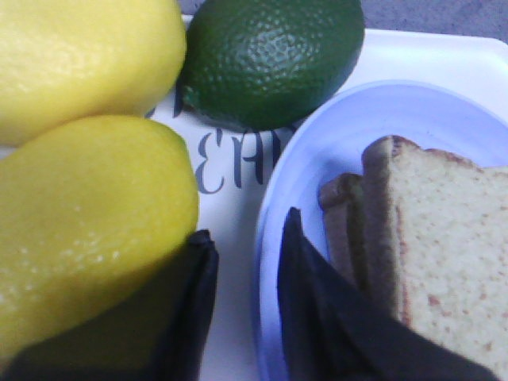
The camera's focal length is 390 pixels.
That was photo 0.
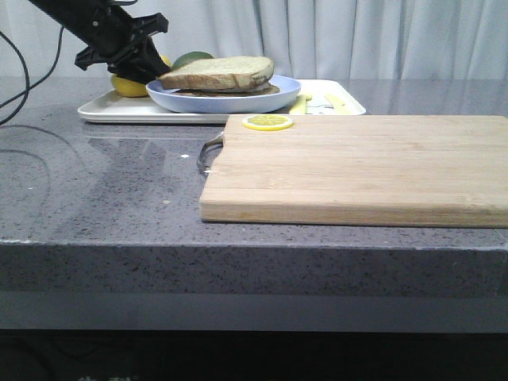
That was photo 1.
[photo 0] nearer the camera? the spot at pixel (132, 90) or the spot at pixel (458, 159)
The spot at pixel (132, 90)
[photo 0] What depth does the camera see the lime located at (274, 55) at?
Approx. 14.8 cm
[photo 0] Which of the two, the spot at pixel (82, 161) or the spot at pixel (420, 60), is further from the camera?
The spot at pixel (420, 60)
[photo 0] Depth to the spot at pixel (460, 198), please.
Approx. 14.9 cm
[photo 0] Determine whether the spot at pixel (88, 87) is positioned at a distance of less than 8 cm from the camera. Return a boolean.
False
